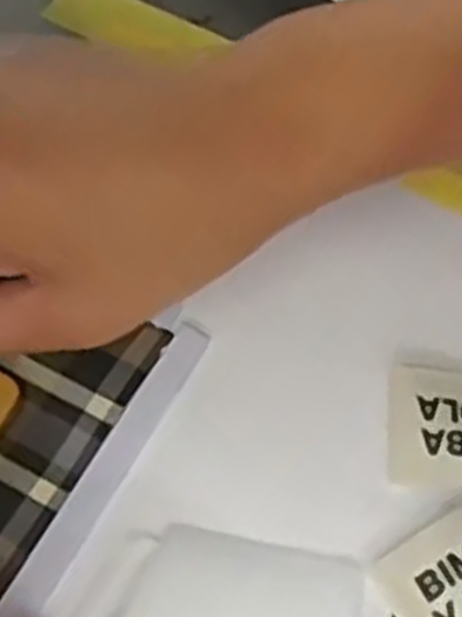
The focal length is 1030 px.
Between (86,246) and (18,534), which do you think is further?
(18,534)

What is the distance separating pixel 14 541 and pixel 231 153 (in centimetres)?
12.3

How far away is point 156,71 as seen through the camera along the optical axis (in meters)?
0.265

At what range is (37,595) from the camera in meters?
0.286

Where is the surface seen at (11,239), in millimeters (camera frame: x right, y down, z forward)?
(-52, -17, 250)

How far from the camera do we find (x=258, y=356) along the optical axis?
31.6 cm

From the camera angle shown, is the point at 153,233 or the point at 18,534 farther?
the point at 18,534

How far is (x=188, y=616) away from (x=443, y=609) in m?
0.067

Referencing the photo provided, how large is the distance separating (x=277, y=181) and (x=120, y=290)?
0.159ft

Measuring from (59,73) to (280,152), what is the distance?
59 mm

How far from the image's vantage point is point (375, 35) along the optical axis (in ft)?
0.887

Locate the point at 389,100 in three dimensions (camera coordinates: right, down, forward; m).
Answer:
(0.041, -0.055, 0.264)

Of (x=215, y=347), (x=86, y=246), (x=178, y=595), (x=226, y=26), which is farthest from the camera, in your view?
(x=226, y=26)

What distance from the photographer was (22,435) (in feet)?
1.013

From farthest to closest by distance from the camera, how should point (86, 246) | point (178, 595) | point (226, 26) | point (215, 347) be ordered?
point (226, 26), point (215, 347), point (178, 595), point (86, 246)

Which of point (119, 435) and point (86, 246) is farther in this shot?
point (119, 435)

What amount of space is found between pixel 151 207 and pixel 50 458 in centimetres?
8.7

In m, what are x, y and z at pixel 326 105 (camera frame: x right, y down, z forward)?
(0.025, -0.053, 0.263)

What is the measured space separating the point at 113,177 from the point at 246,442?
0.092 meters

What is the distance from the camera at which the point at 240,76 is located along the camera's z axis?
0.870 ft

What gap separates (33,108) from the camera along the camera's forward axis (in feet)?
0.836

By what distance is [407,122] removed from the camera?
26.5cm

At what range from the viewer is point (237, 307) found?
0.321 metres
